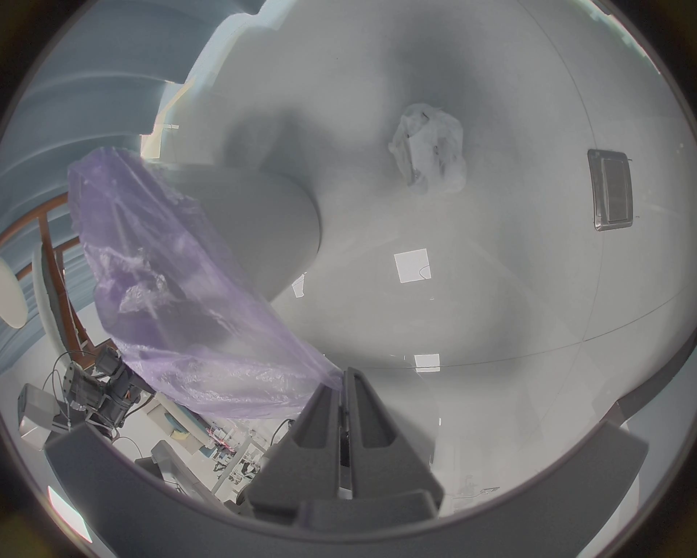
**Question:** Does the spot at pixel (422, 186) sit beyond the 8 centimetres mark from the camera? Yes or no?
**Answer:** Yes

**Question:** Can you tell how far the spot at pixel (493, 278) is from the camera in centimeters?
**Answer:** 22.8

**Question:** Give me the depth of the spot at pixel (343, 118). I need it in centimeters.
**Answer:** 20.8

**Question:** What's the z-distance of the spot at pixel (386, 319) from the camera in centimeters?
**Answer:** 31.3

